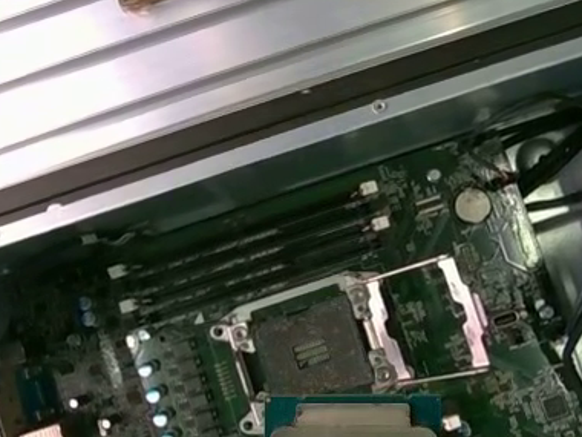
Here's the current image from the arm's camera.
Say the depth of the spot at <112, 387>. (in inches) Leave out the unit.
13.8
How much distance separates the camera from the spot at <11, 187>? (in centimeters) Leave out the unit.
20.8
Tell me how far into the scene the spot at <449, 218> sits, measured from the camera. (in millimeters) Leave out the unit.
347
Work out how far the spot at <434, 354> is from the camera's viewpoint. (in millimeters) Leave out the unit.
340
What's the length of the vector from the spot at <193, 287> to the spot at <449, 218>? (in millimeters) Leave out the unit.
152
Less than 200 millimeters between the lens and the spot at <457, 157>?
no
